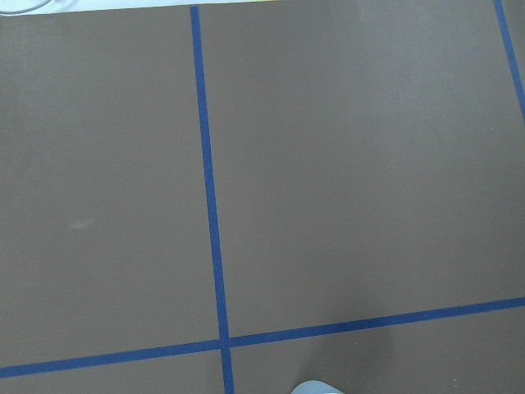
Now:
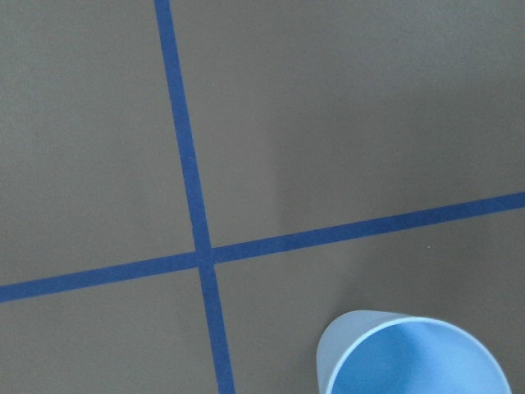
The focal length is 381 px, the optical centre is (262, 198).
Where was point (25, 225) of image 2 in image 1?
[119, 318]
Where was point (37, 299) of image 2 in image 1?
[124, 364]
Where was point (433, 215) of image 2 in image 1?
[359, 324]
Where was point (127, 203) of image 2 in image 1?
[181, 308]
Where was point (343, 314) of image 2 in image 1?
[303, 382]
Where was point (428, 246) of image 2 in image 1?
[356, 343]
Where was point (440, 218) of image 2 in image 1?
[364, 326]
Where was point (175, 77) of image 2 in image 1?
[214, 232]
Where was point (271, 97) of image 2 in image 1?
[270, 247]
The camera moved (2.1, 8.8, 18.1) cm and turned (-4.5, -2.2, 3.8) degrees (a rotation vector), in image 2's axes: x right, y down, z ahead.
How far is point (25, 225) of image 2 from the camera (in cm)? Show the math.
In image 1: (119, 318)
Lens distortion: small
Corrected for the turn = (119, 318) rotated by (4.5, 2.2, -3.8) degrees = (145, 293)
Disparity in x = 145 - 25 = 120 px
Pixels from centre = 145 - 262 = -117 px
Depth = (focal length * move right - pixels from centre * move ahead) / disparity = (381 * 2.1 - (-117) * 18.1) / 120 = (800.1 - (-2117.7)) / 120 = 2917.8 / 120 = 24.3 cm
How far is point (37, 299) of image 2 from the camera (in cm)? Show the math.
In image 1: (124, 364)
Lens distortion: small
Corrected for the turn = (124, 364) rotated by (4.5, 2.2, -3.8) degrees = (154, 336)
Disparity in x = 154 - 37 = 117 px
Pixels from centre = 154 - 262 = -108 px
Depth = (focal length * move right - pixels from centre * move ahead) / disparity = (381 * 2.1 - (-108) * 18.1) / 117 = (800.1 - (-1954.8)) / 117 = 2754.9 / 117 = 23.5 cm
